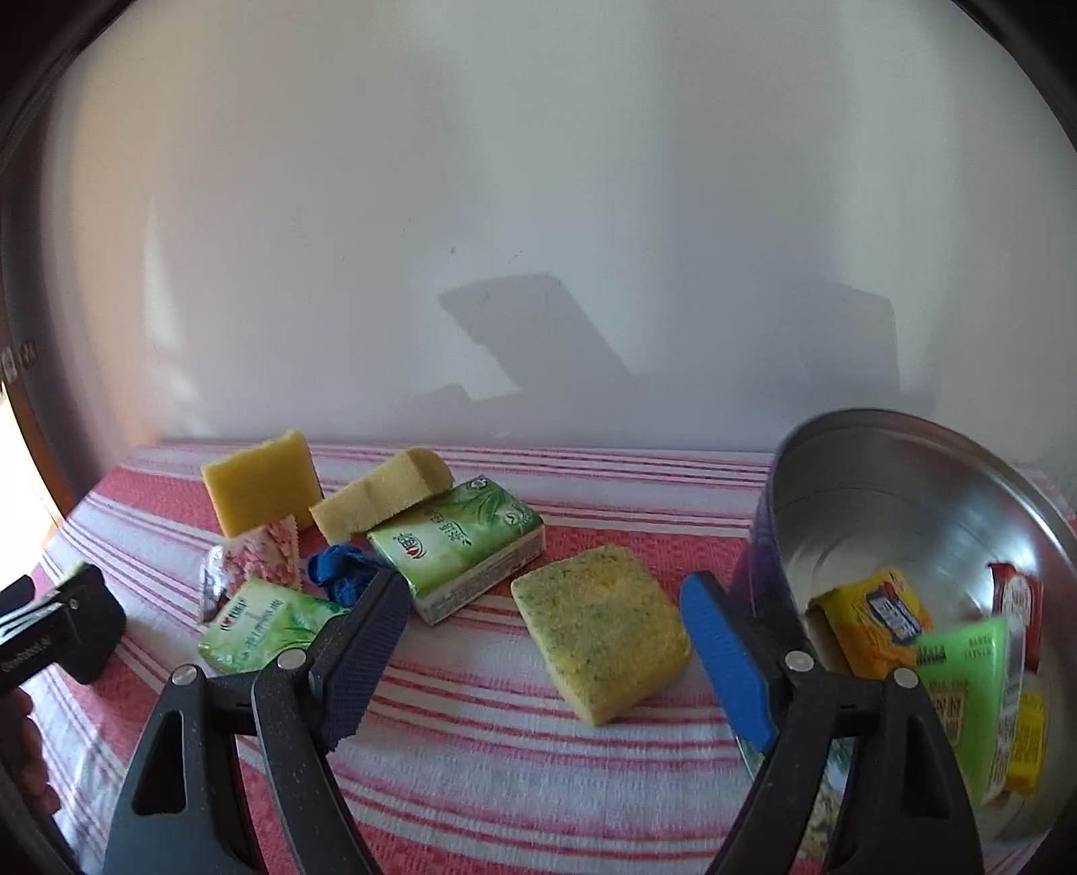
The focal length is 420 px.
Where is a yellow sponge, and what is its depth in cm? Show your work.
Position in the image: (417, 475)
Endpoints: (370, 472), (393, 516)
Apparent size = sqrt((393 - 370)**2 + (516 - 472)**2) = 50 px
True size ~ 2.3 cm
Depth = focal length * true size / apparent size = 420 * 2.3 / 50 = 19.3 cm
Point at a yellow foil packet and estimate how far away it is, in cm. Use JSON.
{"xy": [876, 618], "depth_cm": 13.0}
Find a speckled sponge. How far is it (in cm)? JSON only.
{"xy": [611, 639], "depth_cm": 14.6}
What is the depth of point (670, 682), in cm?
14.9
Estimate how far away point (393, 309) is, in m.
0.262
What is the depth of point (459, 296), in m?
0.253
